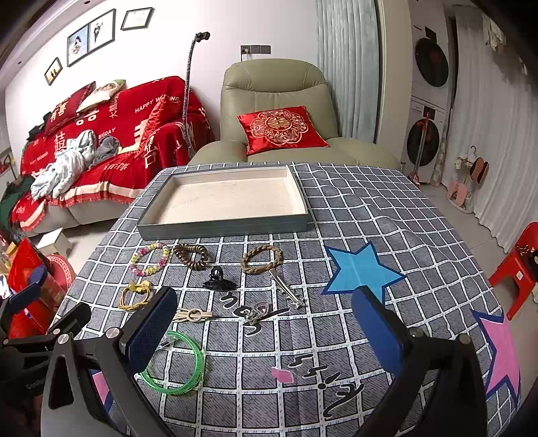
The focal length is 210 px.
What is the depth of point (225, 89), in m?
1.137
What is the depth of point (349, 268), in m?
0.272
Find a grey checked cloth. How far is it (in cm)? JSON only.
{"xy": [355, 205], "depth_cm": 39.0}
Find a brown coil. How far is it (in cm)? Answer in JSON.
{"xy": [182, 251], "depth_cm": 30.5}
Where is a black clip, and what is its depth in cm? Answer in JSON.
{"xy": [217, 282], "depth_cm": 24.2}
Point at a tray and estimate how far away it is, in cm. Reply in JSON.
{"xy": [253, 199], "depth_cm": 41.4}
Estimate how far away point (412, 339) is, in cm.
5.5
